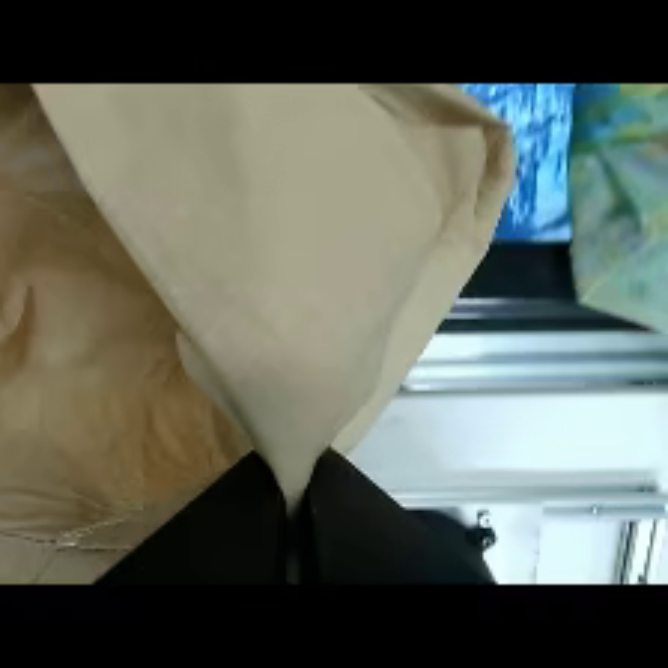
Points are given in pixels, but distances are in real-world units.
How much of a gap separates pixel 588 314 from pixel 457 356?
0.296 feet

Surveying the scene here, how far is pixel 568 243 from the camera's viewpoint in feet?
1.437

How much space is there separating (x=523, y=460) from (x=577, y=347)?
3.40 inches

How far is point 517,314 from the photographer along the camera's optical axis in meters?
0.452

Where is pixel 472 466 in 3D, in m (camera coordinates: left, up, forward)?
(-0.128, -0.067, 0.479)

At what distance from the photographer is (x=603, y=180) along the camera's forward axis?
0.418 meters

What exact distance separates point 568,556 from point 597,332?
0.561 ft

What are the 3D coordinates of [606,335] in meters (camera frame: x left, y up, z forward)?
(-0.211, 0.024, 0.457)

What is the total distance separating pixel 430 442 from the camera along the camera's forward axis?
47.2 cm

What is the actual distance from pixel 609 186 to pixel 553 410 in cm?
14.9

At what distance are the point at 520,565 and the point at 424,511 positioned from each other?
8.5 centimetres

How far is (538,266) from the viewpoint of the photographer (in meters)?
0.444

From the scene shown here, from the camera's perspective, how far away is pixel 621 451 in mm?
480

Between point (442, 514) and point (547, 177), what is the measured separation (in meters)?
0.234

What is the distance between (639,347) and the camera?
1.508ft

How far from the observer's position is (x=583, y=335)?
1.500 feet

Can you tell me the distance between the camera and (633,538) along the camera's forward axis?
50.1 centimetres

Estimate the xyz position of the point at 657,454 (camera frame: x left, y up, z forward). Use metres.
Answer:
(-0.258, -0.059, 0.481)
